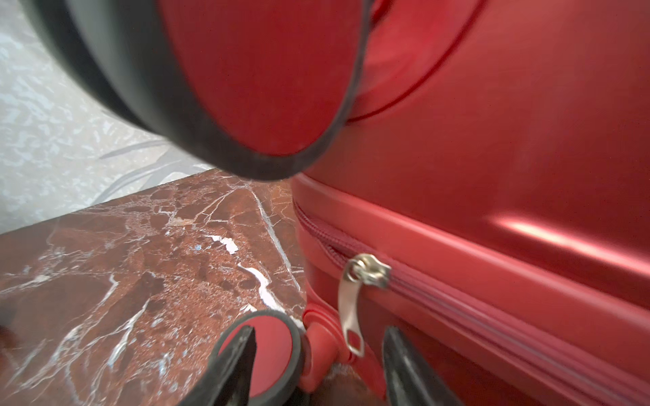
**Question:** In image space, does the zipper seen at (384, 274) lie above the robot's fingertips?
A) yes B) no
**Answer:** A) yes

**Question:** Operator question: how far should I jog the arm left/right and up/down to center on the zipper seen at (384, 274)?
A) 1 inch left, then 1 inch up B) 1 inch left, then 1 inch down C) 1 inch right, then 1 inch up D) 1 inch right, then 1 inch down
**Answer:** C) 1 inch right, then 1 inch up

